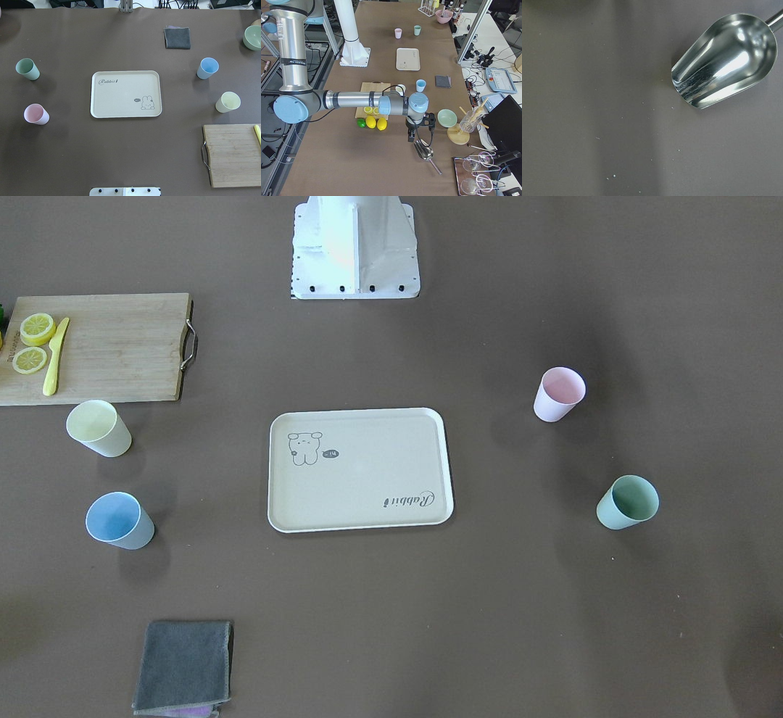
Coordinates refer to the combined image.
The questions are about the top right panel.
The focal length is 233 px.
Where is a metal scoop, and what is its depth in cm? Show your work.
Pixel: (726, 61)
Endpoints: (733, 14), (776, 57)
Size in the image = sqrt((776 - 733)^2 + (57 - 14)^2) = 61 px
Real size ≈ 7.7 cm
Depth = focal length * real size / size in the image = 233 * 7.7 / 61 = 29.4 cm
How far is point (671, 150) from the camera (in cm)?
34.2
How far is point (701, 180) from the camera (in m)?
0.342
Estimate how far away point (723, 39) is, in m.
0.310
